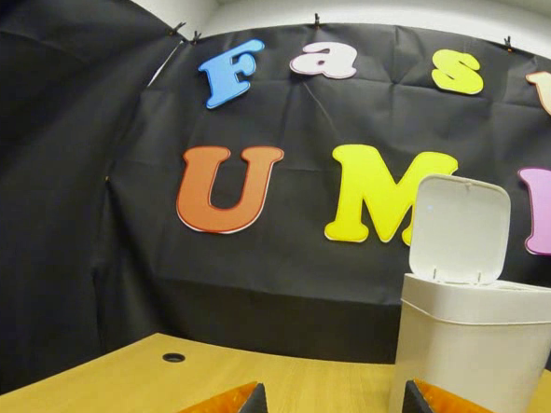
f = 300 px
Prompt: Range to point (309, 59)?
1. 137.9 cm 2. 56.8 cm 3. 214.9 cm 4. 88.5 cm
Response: 4.

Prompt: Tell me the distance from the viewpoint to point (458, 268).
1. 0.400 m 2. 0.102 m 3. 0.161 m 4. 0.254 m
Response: 1.

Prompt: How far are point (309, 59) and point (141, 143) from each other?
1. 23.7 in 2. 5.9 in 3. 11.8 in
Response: 1.

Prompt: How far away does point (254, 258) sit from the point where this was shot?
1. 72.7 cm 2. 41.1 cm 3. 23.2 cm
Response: 1.

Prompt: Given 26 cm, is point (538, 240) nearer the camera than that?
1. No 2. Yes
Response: 1.

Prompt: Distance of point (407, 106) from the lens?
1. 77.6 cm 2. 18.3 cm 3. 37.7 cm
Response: 1.

